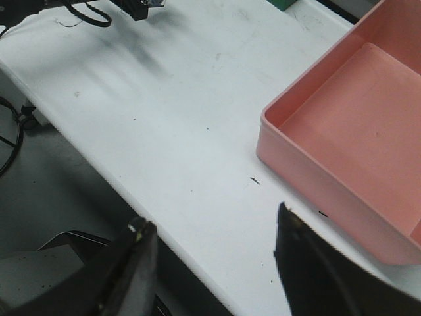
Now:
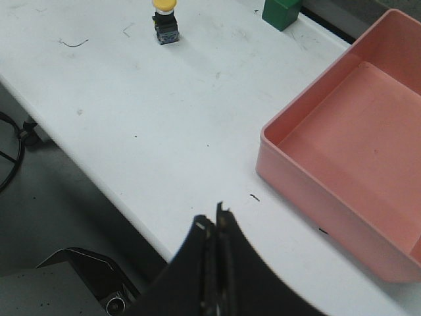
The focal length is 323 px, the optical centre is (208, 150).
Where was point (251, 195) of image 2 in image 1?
[251, 179]
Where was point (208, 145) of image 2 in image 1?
[207, 128]
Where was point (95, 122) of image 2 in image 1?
[93, 104]
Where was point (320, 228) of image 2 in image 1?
[320, 211]
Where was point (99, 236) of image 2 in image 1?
[99, 219]
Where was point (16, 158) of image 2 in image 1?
[15, 142]
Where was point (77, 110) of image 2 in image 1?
[74, 92]
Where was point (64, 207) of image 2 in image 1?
[64, 191]
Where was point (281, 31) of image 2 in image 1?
[283, 11]
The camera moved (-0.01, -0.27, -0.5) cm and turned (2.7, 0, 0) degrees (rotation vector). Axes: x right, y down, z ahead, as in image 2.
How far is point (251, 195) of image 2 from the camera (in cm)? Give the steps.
Match in image 1: (251, 179)
Lens distortion: small
With the camera's turn undone = (251, 179) rotated by (-2.7, 0, 0) degrees = (251, 194)
Shift in y = 194 - 195 = -1 px, too small to triangulate
Depth by eye: about 44.2 cm
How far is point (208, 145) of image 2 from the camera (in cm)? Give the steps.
Match in image 1: (207, 128)
Lens distortion: small
With the camera's turn undone = (207, 128) rotated by (-2.7, 0, 0) degrees = (207, 143)
Shift in y = 143 - 145 = -2 px, too small to triangulate
Depth by eye: about 47.5 cm
